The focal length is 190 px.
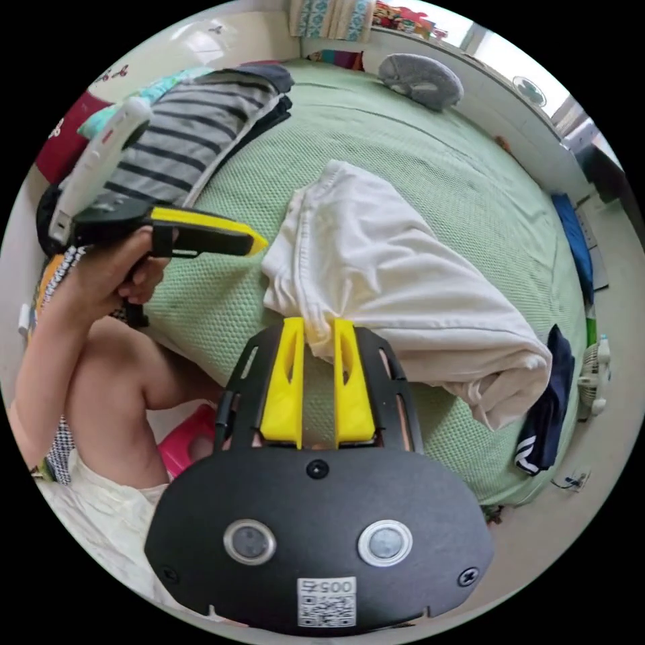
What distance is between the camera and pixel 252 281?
0.700 ft

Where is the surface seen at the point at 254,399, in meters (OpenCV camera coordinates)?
(-0.028, 0.029, 0.069)

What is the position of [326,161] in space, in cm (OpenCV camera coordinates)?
(0.3, -27.6, 24.2)

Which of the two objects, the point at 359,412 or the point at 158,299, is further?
the point at 158,299

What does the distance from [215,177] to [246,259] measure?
198 mm

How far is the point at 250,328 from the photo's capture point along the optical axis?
0.21 m

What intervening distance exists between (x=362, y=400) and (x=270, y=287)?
0.17 meters

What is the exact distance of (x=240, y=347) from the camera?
20.6 centimetres

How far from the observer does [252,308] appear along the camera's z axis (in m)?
0.21

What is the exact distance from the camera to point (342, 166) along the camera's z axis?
0.20m

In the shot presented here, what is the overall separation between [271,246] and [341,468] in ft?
0.74

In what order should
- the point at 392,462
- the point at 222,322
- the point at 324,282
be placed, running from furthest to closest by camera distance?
the point at 222,322
the point at 324,282
the point at 392,462

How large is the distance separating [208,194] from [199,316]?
0.689 ft

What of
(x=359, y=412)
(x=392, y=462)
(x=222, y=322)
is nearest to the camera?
(x=392, y=462)

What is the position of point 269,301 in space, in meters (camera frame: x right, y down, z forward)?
(-0.060, -0.028, 0.196)

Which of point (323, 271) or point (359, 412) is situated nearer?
point (359, 412)

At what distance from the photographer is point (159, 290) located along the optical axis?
218 millimetres

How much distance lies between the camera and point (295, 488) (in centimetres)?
4.0

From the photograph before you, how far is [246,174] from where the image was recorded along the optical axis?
0.763 ft

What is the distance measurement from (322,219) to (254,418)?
20.6cm

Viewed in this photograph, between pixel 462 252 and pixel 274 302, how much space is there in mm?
278

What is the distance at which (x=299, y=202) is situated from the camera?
216 mm

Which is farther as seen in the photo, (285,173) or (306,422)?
(285,173)
